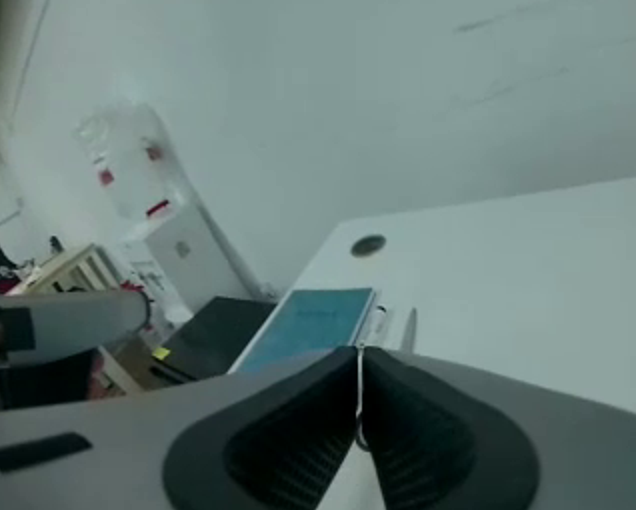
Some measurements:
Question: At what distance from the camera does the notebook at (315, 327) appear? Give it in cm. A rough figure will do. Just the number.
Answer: 41

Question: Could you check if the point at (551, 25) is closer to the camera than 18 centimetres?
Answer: no

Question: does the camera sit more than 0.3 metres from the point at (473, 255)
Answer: yes

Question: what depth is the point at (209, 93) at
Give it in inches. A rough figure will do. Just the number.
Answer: 35

